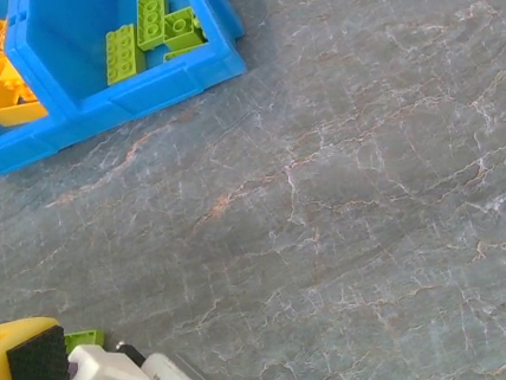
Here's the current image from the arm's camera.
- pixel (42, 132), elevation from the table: 5.5 cm
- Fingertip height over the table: 21.7 cm
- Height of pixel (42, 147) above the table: 3.8 cm
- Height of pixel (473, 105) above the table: 0.0 cm
